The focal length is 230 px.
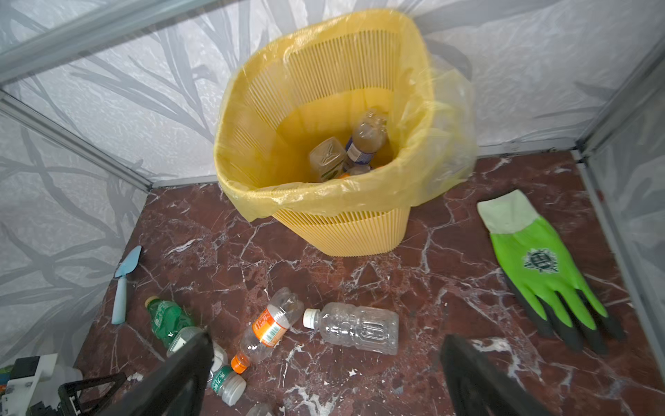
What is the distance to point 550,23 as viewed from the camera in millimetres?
320

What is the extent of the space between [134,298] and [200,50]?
1.938ft

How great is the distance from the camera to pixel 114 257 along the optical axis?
0.740m

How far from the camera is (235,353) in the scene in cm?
47.6

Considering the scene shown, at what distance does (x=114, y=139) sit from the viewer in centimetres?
63.9

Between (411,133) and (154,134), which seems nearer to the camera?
(411,133)

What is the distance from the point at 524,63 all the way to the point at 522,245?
0.901 feet

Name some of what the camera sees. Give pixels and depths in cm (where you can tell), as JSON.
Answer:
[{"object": "blue trowel", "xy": [122, 284], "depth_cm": 61.0}, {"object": "white-capped clear bottle", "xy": [360, 327]}, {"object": "yellow bin", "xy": [341, 234], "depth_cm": 33.9}, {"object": "green glove", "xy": [540, 263], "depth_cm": 37.3}, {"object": "orange-label bottle", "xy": [272, 323], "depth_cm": 42.0}]

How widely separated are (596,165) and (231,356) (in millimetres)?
808

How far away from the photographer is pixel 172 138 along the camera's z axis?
0.613 m

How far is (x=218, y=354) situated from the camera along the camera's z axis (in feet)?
1.488

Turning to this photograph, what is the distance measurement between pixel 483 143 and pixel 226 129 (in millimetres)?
527

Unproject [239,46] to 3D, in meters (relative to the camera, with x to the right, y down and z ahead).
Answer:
(-0.141, -0.257, 0.393)

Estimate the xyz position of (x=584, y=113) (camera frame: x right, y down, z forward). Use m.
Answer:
(0.476, -0.164, 0.427)

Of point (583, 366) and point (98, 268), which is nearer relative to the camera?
point (583, 366)

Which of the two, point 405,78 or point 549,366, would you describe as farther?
point 549,366

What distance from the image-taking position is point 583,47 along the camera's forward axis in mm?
340

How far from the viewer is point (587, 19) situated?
312 millimetres
